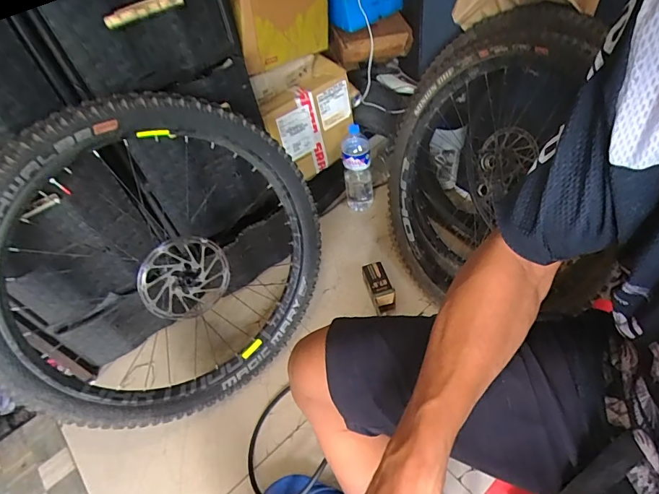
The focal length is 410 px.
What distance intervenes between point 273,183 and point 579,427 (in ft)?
2.49

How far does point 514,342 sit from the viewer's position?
0.37 metres

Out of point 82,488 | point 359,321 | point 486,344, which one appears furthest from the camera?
point 82,488

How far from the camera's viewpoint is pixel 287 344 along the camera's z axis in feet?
3.59

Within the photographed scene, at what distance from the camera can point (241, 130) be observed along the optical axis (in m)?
0.88

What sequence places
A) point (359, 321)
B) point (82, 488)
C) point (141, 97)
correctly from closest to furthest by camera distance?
point (359, 321) < point (141, 97) < point (82, 488)

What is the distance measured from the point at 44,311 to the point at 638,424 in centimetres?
107.8

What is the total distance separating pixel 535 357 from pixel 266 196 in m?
0.84

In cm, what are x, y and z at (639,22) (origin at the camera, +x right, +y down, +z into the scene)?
(16.4, -11.9, 20.8)

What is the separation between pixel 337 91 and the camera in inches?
46.46

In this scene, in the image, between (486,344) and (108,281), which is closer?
(486,344)

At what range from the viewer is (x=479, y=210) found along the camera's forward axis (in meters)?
0.99

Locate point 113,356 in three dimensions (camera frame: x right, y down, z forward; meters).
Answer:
(-0.562, 0.286, 1.125)

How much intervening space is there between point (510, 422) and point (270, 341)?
71.9 centimetres

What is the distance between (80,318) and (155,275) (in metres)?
0.33

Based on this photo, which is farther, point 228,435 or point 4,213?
point 228,435

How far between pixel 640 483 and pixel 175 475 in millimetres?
927

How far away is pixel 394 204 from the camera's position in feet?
4.01

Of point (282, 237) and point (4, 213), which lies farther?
point (282, 237)

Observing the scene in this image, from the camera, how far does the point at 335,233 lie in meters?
1.37

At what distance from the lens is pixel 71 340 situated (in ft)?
3.39

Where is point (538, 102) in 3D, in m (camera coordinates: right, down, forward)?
(0.443, -0.305, 0.848)

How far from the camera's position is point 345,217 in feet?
4.68
